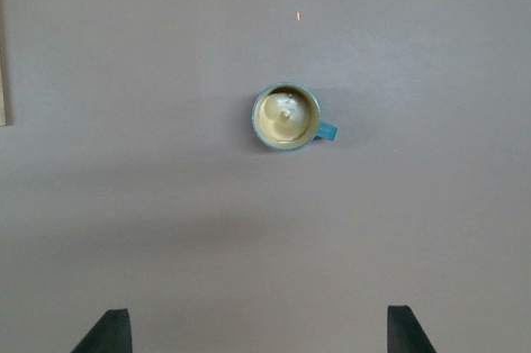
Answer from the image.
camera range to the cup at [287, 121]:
23.9 inches
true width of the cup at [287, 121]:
3.6 inches
